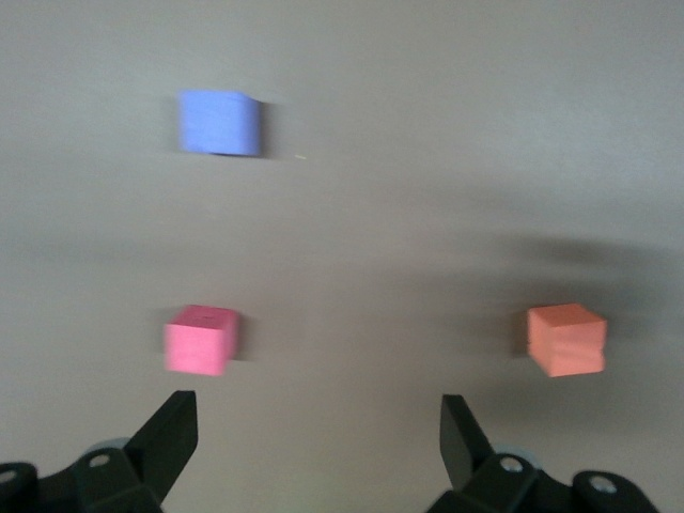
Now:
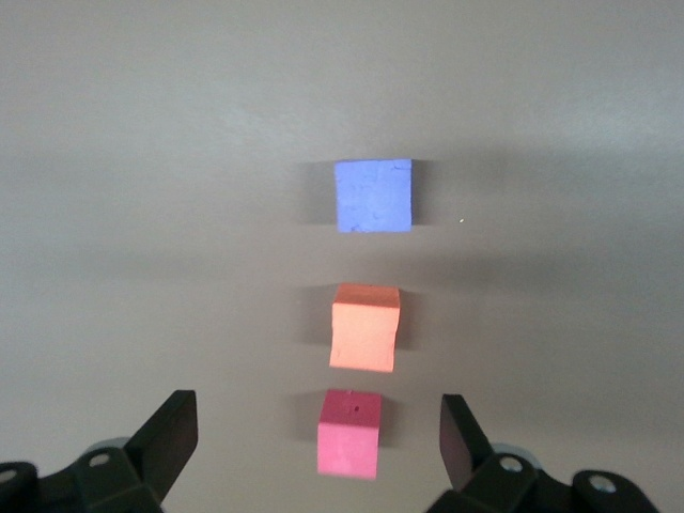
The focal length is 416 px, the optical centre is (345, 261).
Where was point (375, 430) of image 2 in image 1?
[222, 332]
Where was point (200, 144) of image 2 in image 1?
[75, 73]
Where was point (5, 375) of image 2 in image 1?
out of view
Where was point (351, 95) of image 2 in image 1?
[208, 41]
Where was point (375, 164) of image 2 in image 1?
[214, 94]
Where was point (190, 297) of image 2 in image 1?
[65, 215]
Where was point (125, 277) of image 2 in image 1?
[3, 192]
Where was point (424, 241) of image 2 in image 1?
[271, 173]
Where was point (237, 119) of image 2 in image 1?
[109, 53]
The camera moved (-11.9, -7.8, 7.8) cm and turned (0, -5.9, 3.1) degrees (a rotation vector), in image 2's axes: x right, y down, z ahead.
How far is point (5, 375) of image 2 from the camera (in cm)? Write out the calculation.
Same point in image 1: out of view, so can't triangulate
Depth by eye ~ 49.7 cm
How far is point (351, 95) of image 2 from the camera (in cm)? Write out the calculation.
Same point in image 1: (208, 41)
Lens distortion: small
With the camera's turn undone = (208, 41) rotated by (0, 5.9, -3.1) degrees = (243, 54)
Shift in x = 243 - 351 = -108 px
Pixels from centre = 243 - 345 = -102 px
Depth = (focal length * move right - pixels from centre * move ahead) / shift = (416 * (-11.9) - (-102) * 7.8) / (-108) = (-4950.4 - (-795.6)) / (-108) = -4154.8 / (-108) = 38.5 cm
